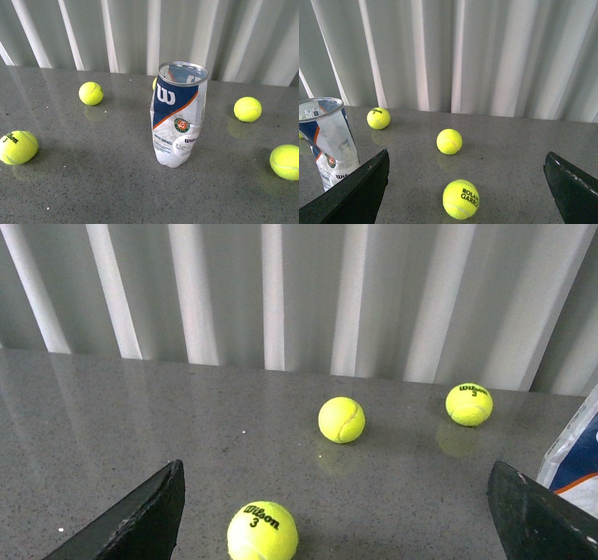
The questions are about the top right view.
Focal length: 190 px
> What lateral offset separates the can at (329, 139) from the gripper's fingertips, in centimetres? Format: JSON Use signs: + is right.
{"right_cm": -17.8}
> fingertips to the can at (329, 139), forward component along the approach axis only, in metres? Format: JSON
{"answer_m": 0.133}
